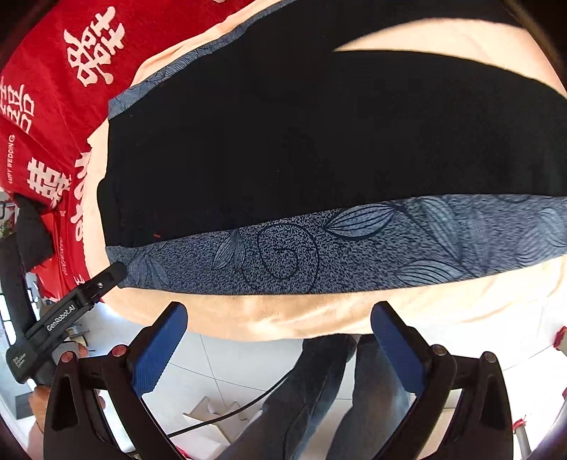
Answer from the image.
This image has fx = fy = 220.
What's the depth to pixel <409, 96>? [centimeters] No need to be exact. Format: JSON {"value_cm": 11}
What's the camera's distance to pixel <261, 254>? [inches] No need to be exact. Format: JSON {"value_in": 7}
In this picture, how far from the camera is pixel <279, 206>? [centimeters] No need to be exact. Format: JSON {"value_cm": 17}
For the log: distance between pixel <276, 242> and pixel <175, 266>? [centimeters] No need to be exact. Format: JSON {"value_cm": 13}
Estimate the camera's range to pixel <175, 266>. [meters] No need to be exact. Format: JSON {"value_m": 0.23}
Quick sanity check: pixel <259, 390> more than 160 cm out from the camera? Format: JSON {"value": false}
